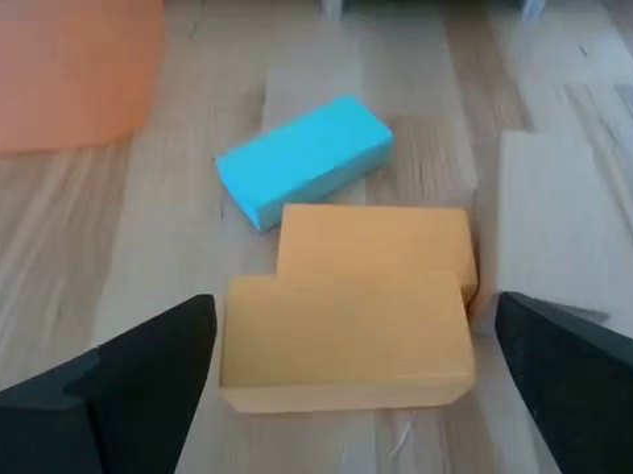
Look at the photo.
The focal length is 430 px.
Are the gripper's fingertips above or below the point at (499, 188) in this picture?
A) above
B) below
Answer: B
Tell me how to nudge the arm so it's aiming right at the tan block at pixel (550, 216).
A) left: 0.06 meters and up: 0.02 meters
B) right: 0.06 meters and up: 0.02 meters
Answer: B
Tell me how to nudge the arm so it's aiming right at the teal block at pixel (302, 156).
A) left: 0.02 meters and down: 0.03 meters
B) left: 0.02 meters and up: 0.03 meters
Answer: B
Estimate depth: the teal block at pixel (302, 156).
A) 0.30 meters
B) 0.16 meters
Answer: B
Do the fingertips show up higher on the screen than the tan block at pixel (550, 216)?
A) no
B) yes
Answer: A
